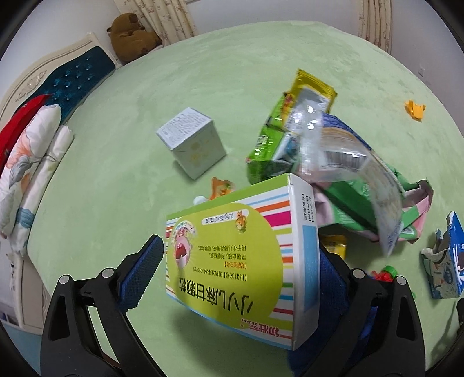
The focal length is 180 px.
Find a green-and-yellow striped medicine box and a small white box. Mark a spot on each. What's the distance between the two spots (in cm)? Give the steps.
Green-and-yellow striped medicine box: at (232, 261), depth: about 9.1 cm
Small white box: at (193, 142), depth: about 18.3 cm
Difference in the image plane: about 9.8 cm
Depth difference = 18.3 - 9.1 = 9.2 cm
Straight-line distance = sqrt(difference in the image plane^2 + depth difference^2) = sqrt(9.8^2 + 9.2^2) = 13.4 cm
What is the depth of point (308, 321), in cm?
6.2
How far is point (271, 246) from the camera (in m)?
0.076
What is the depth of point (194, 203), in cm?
22.1
